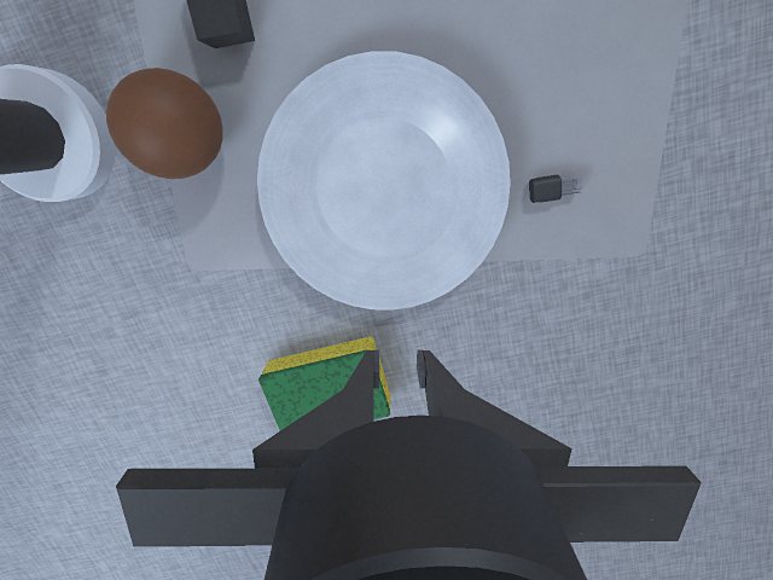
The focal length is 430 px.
wrist image vertical delta from the gripper axis to the block at (221, 22) ... 5.5 inches up
fingertip-to-sponge at (317, 380) lateral offset ... 2.2 inches left
the ball lateral offset from the gripper axis ... 5.1 inches left
pre-approach gripper alignment for the plate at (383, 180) ... 0.1 inches left; 1.6 inches up
sideways move to the plug ... 4.7 inches right
the block at (221, 22) horizontal side vs hand ... left
